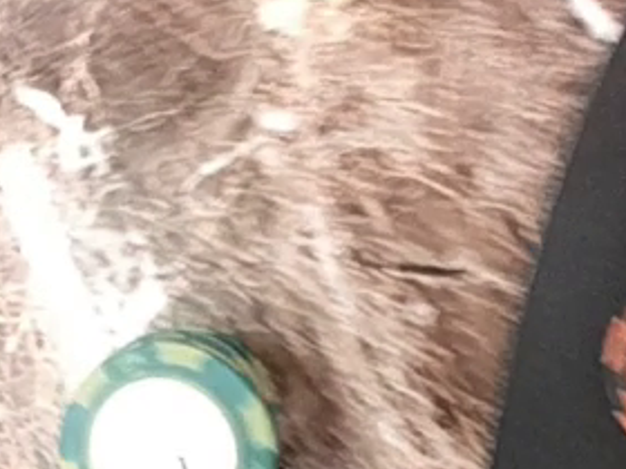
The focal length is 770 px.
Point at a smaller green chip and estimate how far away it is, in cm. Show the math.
Position in the image: (168, 447)
Opposite edges: (61, 443), (276, 443)
Size in the image = 276 - 61 = 215 px
Physical size ≈ 3.9 cm
Depth = focal length × physical size / size in the image = 770 × 3.9 / 215 = 14.0 cm
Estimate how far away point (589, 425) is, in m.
0.153
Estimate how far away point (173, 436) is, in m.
0.132
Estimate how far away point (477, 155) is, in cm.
15.7
